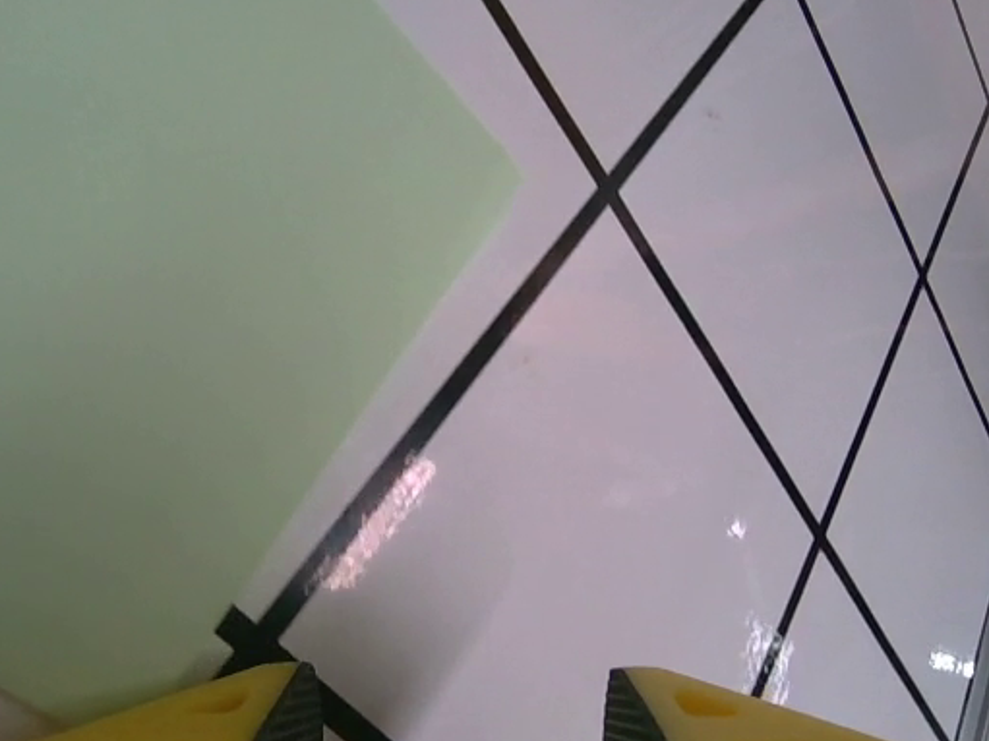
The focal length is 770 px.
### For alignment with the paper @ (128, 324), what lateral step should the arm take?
left: 3.9 cm

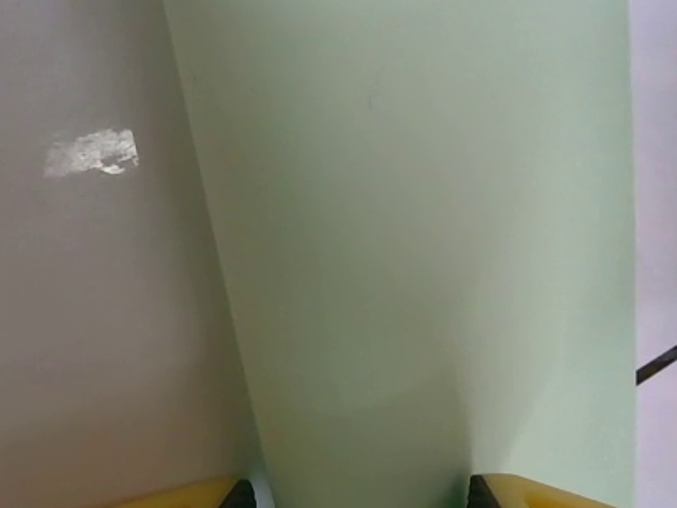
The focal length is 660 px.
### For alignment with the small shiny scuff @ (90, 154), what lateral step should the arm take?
left: 3.0 cm

